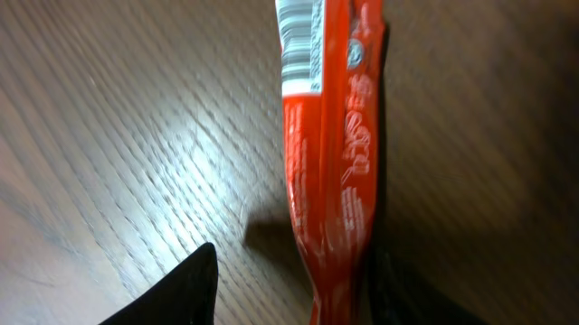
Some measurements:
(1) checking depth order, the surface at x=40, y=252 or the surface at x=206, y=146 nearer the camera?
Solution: the surface at x=206, y=146
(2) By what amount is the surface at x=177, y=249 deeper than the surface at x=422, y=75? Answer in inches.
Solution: around 0.9 inches
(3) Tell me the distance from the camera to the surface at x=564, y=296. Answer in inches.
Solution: around 3.5 inches
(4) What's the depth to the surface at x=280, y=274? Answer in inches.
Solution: around 4.2 inches
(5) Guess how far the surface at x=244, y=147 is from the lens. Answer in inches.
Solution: around 4.1 inches
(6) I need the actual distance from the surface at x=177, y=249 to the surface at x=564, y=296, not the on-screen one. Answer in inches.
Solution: around 5.1 inches
